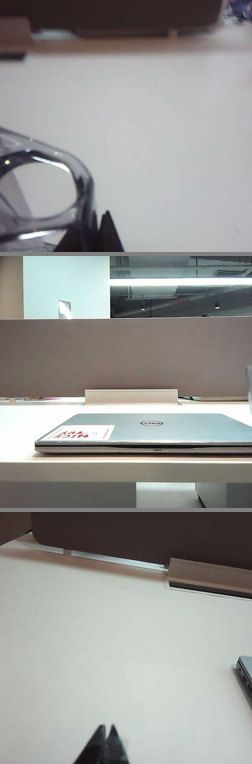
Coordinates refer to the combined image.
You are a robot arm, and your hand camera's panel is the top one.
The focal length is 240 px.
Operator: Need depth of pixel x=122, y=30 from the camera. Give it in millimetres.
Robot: 556 millimetres
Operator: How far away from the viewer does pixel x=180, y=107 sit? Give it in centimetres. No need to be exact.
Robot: 34 centimetres
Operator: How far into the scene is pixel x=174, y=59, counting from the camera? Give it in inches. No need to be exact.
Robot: 19 inches
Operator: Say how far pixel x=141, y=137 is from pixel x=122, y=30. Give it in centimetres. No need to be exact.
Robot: 36 centimetres
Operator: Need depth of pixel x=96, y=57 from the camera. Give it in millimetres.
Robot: 486 millimetres
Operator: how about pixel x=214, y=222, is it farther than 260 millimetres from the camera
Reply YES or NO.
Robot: NO
